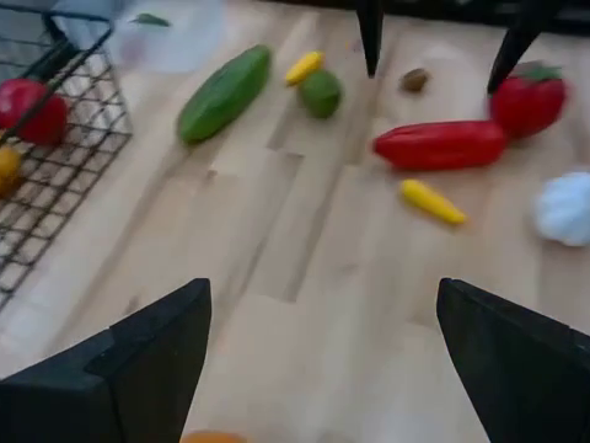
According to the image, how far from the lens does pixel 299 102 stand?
17.94 inches

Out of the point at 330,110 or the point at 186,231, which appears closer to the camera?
the point at 186,231

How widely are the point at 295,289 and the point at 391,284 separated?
3.07 inches

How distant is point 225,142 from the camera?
428 millimetres

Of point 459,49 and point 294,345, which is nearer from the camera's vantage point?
point 294,345

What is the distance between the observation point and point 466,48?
0.496 m

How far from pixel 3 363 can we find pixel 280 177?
280 millimetres

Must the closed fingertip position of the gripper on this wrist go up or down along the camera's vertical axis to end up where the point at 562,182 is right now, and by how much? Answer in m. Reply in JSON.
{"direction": "up", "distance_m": 0.051}

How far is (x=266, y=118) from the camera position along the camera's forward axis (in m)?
0.445

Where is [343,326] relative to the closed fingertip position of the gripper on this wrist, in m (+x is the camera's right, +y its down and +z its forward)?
(0.029, 0.061, 0.197)

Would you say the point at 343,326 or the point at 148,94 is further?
the point at 148,94

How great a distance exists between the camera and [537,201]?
33.4 centimetres

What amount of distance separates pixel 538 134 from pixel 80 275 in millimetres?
462

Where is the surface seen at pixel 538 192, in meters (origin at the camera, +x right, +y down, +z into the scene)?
(0.224, -0.027, 0.366)

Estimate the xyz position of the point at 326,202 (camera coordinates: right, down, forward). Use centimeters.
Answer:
(2.9, -1.8, 37.4)

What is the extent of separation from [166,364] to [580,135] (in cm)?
46.7

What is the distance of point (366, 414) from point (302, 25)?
1.604 feet

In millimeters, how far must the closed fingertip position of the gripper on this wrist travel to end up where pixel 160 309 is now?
45

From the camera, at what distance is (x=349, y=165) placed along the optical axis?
39.8cm

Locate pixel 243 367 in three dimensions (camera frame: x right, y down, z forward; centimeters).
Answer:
(-3.8, 10.8, 29.3)

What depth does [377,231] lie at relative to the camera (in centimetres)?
35.3

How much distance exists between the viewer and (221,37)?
1.780 ft

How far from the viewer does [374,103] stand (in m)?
0.447

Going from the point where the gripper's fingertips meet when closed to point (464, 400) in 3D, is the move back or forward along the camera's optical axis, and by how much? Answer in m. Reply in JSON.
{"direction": "forward", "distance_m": 0.162}

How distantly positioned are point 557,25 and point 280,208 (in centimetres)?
42.9

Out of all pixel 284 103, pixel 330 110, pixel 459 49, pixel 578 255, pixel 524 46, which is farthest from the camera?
pixel 459 49

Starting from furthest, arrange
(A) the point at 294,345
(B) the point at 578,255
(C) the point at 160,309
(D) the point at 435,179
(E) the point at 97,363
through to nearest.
(D) the point at 435,179 > (B) the point at 578,255 > (A) the point at 294,345 > (C) the point at 160,309 > (E) the point at 97,363
